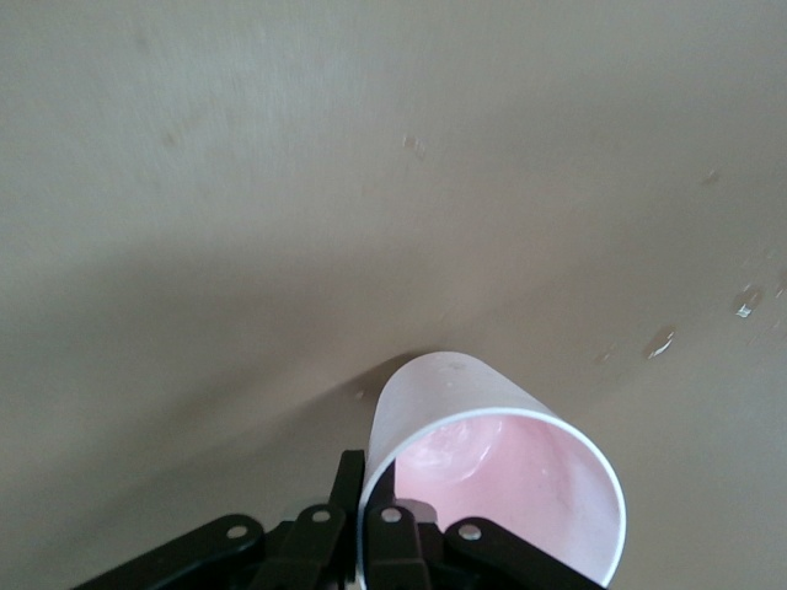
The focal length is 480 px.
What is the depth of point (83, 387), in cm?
17.3
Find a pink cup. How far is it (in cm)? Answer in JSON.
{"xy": [476, 448], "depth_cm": 21.9}
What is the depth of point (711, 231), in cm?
27.2
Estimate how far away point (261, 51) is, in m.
0.173
